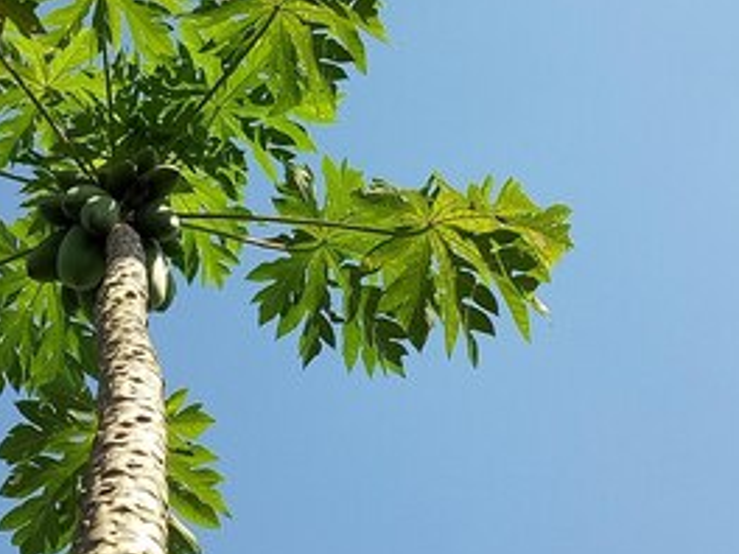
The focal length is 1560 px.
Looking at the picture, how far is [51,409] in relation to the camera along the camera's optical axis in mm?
6603

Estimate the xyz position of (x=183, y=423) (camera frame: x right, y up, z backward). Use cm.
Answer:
(-81, -64, -684)

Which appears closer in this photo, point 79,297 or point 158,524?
point 158,524

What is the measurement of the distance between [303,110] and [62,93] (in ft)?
3.60

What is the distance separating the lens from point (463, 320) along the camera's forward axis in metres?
6.62

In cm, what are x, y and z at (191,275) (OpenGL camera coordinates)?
(-85, 1, -745)

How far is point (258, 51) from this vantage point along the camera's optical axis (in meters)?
6.76

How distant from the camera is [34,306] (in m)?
7.18

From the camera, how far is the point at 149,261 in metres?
6.38

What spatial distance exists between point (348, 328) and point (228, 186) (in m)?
0.90

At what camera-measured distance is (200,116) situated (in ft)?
22.7

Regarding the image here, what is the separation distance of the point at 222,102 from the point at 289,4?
0.63 m

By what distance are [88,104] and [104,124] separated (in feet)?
0.84

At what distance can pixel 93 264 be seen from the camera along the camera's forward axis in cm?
615

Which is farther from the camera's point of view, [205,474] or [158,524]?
[205,474]

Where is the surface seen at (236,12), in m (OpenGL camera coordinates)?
(-0.56, 1.11, -6.52)

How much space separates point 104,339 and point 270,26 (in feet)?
5.90

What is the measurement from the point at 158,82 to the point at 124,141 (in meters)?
0.30

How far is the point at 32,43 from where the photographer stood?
6.76m

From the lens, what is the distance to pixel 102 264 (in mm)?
6181
